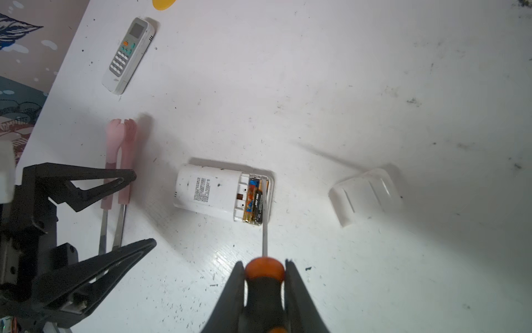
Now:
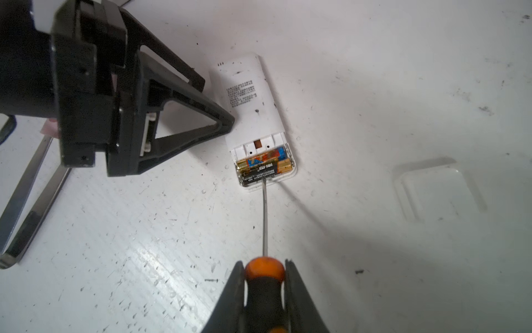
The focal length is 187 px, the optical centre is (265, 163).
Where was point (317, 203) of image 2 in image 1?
[273, 221]
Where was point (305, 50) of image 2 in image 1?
[251, 88]
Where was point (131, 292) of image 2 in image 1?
[171, 297]
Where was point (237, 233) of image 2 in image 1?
[224, 251]
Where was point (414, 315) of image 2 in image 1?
[351, 297]
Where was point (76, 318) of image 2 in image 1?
[147, 314]
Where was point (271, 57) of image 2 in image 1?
[227, 102]
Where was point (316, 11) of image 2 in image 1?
[256, 45]
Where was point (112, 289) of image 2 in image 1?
[161, 296]
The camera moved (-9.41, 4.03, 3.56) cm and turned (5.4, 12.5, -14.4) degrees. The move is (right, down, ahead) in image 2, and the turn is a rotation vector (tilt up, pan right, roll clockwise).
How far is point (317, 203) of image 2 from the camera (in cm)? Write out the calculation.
Match in image 1: (273, 221)
Lens distortion: small
Without the rotation = (273, 221) rotated by (-5.4, -12.5, 14.4) degrees = (214, 237)
Disparity in x = 214 − 317 = -103 px
Pixels from centre = 214 − 265 = -51 px
Depth = (focal length × move right − pixels from centre × move ahead) ÷ disparity = (187 × (-9.41) − (-51) × 3.56) ÷ (-103) = (-1759.67 − (-181.56)) ÷ (-103) = -1578.11 ÷ (-103) = 15.3 cm
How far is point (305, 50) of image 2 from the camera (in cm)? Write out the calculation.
Match in image 1: (251, 88)
Lens distortion: small, but non-square pixels can throw off triangulation
Estimated depth ≈ 20.5 cm
